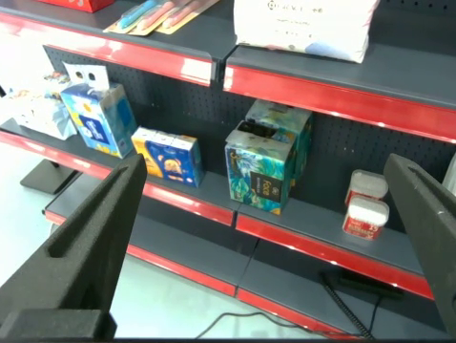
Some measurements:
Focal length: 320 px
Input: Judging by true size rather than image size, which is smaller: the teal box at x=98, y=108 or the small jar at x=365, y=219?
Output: The small jar
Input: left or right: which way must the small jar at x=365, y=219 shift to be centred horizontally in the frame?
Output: Left
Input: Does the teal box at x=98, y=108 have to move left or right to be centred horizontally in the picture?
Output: Right
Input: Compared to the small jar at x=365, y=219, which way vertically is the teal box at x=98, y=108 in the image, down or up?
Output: Up
